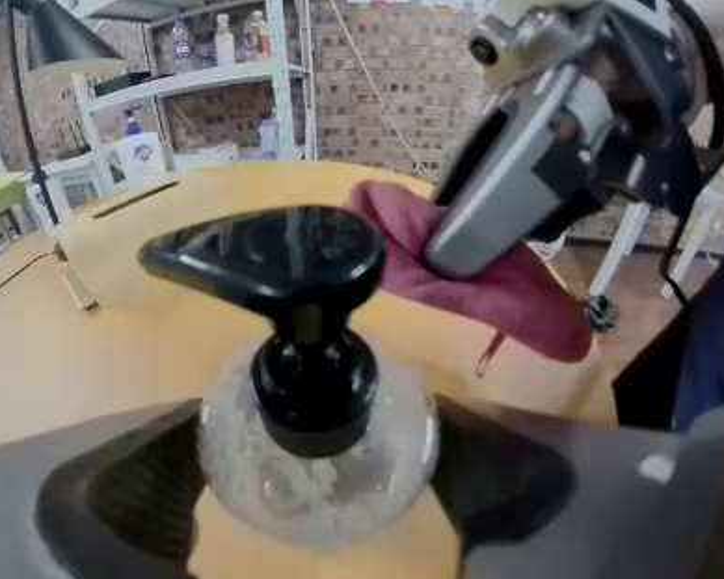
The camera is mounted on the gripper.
From the viewpoint of this photo, the surface at (x=214, y=332) is 22.6 centimetres away.
The scene depth at the surface at (x=503, y=242) is 11.0 centimetres.
Taking depth into account, the surface at (x=503, y=242) and the surface at (x=214, y=54) are 149.3 centimetres apart.
